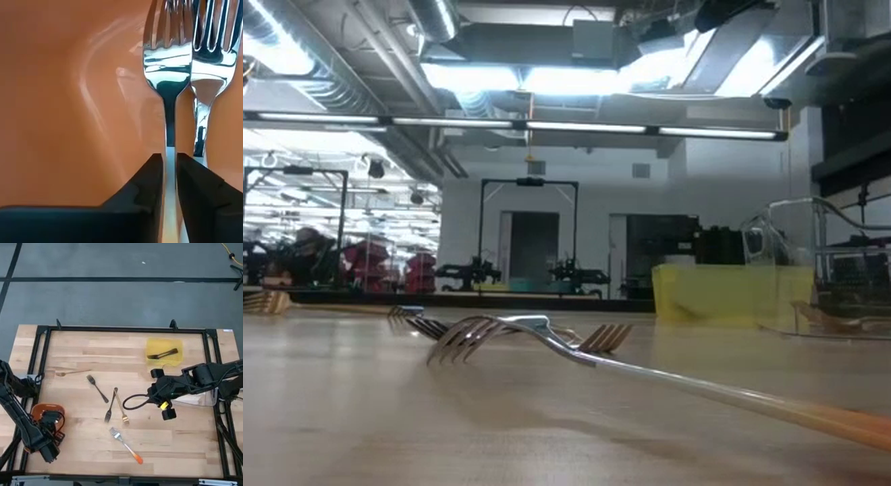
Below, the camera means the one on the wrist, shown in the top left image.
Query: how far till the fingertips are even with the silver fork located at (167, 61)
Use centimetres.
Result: Approximately 1.9 cm.
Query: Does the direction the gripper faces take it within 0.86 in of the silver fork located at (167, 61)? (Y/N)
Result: N.
